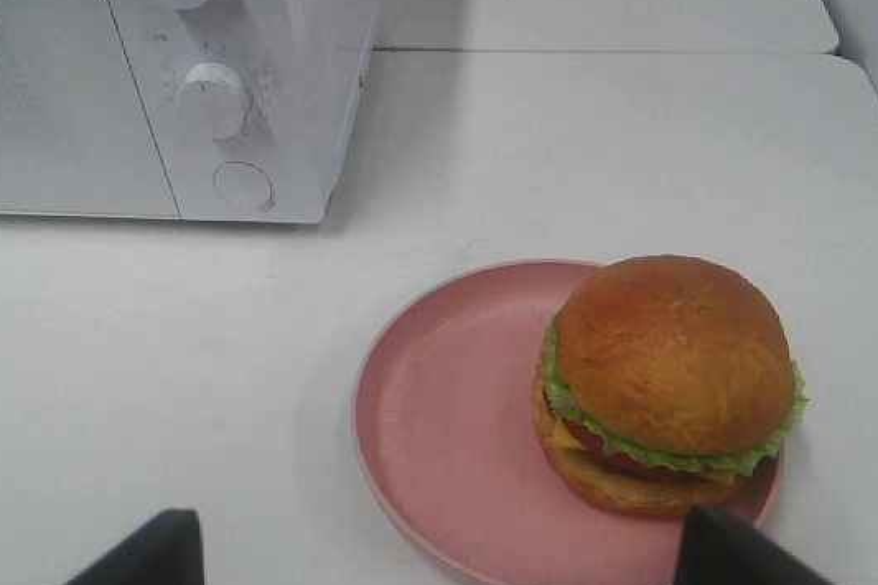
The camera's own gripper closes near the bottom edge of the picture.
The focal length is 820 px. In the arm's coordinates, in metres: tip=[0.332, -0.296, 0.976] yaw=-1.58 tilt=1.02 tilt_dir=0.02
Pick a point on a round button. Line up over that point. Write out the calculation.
Round button: pixel (241, 182)
Going straight down, the gripper lands: below the picture
Gap right in the picture ≈ -0.120 m
Gap up in the picture ≈ 0.341 m
Picture right, in the arm's axes = (cos(yaw), sin(yaw)) = (cos(-1.58), sin(-1.58)) = (-0.009, -1.000)
Picture up, in the arm's axes = (-sin(yaw), cos(yaw)) = (1.000, -0.009)
Move = gap right * picture right + gap up * picture up = -0.120 * (-0.009, -1.000) + 0.341 * (1.000, -0.009) = (0.342, 0.117) m
Target = tip + move = (0.332, -0.296) + (0.342, 0.117) = (0.674, -0.179) m
Length of the move = sqrt(0.342^2 + 0.117^2) = 0.361 m
Lined up to begin with (within 0.02 m)? 0.361 >= 0.02, so no
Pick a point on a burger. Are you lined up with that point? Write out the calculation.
Burger: pixel (669, 388)
Going straight down, the gripper lands: below the picture
Gap right in the picture ≈ 0.094 m
Gap up in the picture ≈ 0.143 m
Picture right, in the arm's axes = (cos(yaw), sin(yaw)) = (cos(-1.58), sin(-1.58)) = (-0.009, -1.000)
Picture up, in the arm's axes = (-sin(yaw), cos(yaw)) = (1.000, -0.009)
Move = gap right * picture right + gap up * picture up = 0.094 * (-0.009, -1.000) + 0.143 * (1.000, -0.009) = (0.142, -0.095) m
Target = tip + move = (0.332, -0.296) + (0.142, -0.095) = (0.474, -0.391) m
Length of the move = sqrt(0.142^2 + (-0.095)^2) = 0.171 m
Lined up (within 0.02 m)? 0.171 >= 0.02, so no
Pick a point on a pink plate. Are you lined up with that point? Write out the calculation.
Pink plate: pixel (457, 470)
Going straight down, the gripper lands: below the picture
Gap right in the picture ≈ 0.008 m
Gap up in the picture ≈ 0.156 m
Picture right, in the arm's axes = (cos(yaw), sin(yaw)) = (cos(-1.58), sin(-1.58)) = (-0.009, -1.000)
Picture up, in the arm's axes = (-sin(yaw), cos(yaw)) = (1.000, -0.009)
Move = gap right * picture right + gap up * picture up = 0.008 * (-0.009, -1.000) + 0.156 * (1.000, -0.009) = (0.156, -0.009) m
Target = tip + move = (0.332, -0.296) + (0.156, -0.009) = (0.488, -0.305) m
Length of the move = sqrt(0.156^2 + (-0.009)^2) = 0.156 m
Lined up (within 0.02 m)? 0.156 >= 0.02, so no
